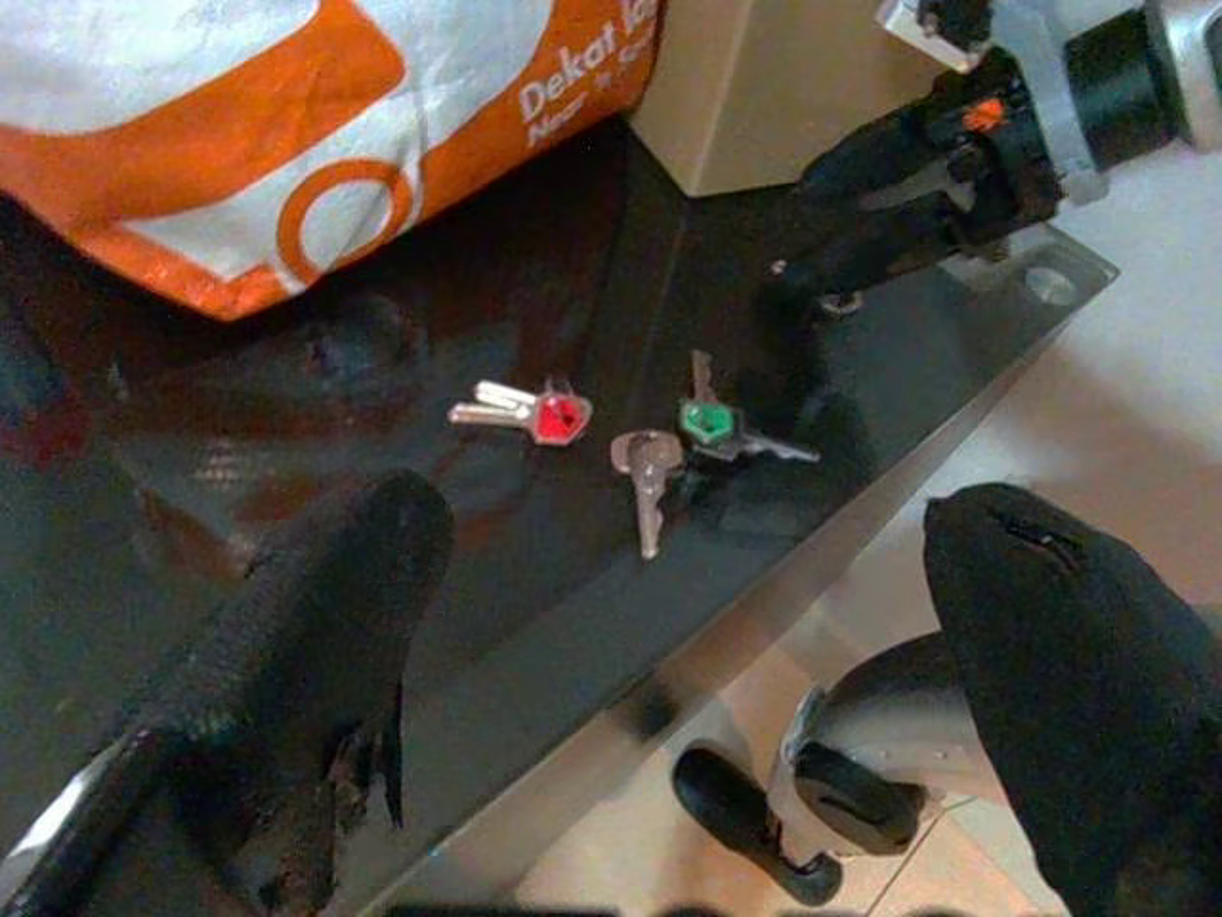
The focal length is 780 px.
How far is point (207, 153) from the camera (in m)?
0.25
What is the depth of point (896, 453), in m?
0.33
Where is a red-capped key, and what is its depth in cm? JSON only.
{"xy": [554, 415], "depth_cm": 29.4}
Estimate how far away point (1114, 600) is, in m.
0.07
